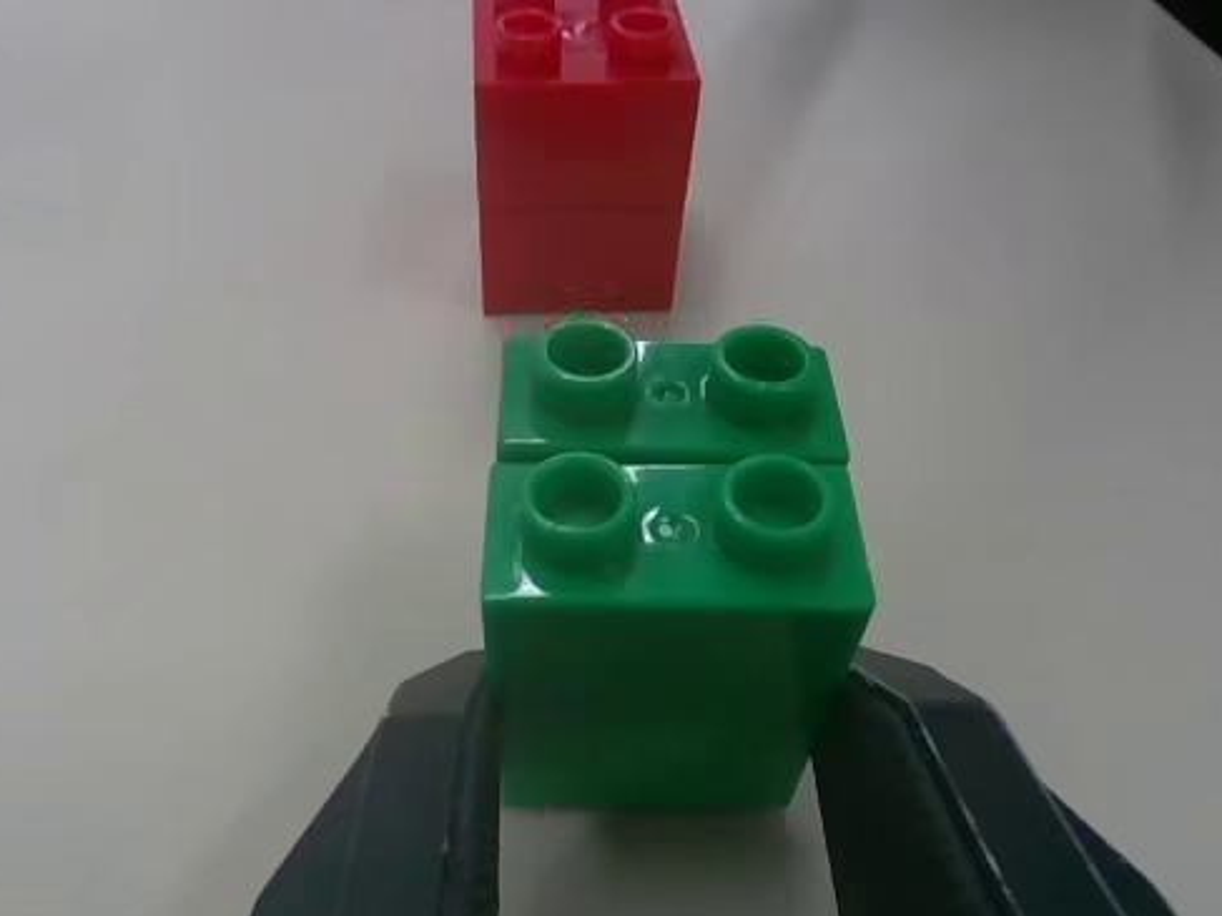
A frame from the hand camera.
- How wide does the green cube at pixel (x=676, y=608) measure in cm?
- 3.1 cm
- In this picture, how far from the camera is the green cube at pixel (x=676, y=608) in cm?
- 8.0 cm
